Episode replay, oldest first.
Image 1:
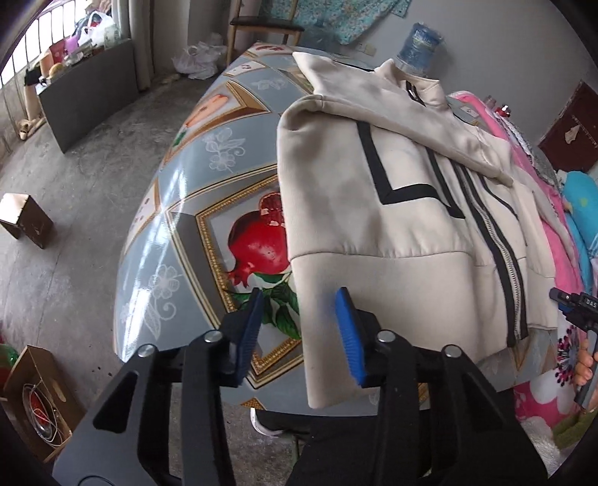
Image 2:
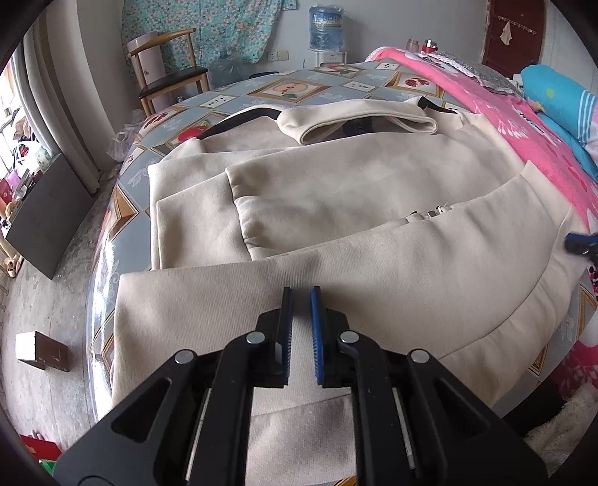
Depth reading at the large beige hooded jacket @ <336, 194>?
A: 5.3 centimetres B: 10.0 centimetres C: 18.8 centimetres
C

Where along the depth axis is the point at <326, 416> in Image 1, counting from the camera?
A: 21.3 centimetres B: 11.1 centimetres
B

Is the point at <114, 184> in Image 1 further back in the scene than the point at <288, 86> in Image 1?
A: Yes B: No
A

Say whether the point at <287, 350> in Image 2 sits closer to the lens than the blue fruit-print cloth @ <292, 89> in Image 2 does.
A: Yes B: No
A

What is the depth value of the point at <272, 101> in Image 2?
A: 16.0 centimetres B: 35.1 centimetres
B

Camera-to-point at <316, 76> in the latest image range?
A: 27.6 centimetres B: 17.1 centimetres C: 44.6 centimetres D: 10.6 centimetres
C

